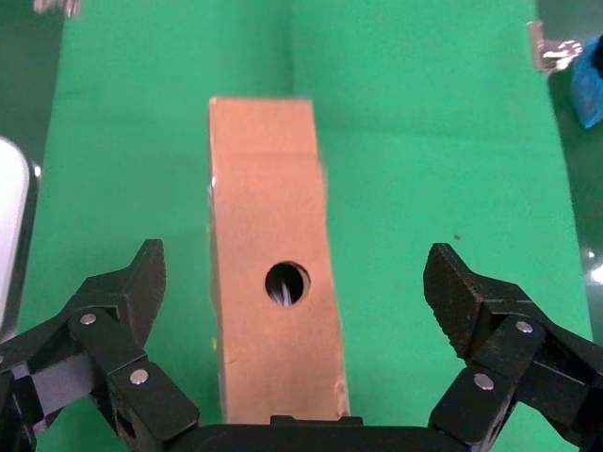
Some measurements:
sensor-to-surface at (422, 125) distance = 481 mm
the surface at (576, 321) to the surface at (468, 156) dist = 206 mm
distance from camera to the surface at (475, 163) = 478 mm
